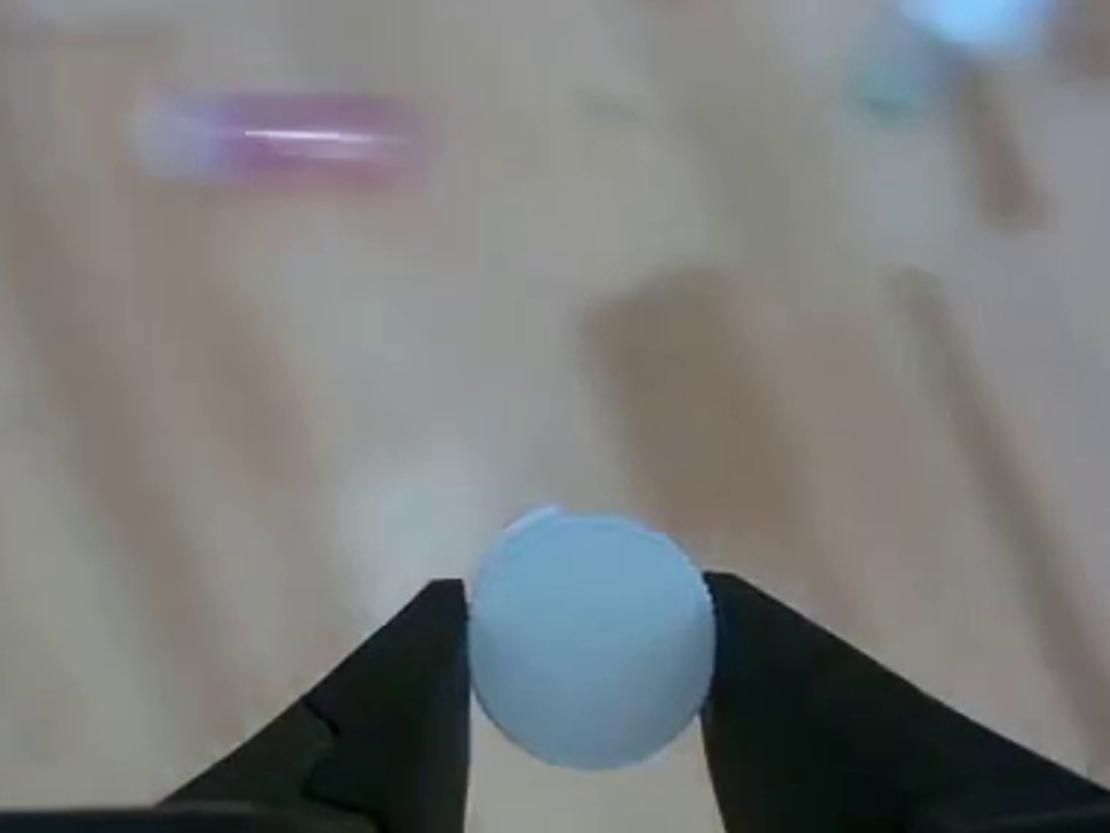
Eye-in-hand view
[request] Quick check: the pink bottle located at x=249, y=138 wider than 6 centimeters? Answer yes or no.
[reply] No.
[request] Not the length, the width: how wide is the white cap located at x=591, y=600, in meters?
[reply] 0.024 meters.
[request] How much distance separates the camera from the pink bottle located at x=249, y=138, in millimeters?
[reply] 297 millimeters.
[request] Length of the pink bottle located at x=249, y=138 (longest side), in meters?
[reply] 0.092 meters.
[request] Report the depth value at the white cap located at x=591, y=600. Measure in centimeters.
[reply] 9.4 centimeters.
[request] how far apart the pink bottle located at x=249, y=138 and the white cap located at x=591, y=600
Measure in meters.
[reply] 0.249 meters.
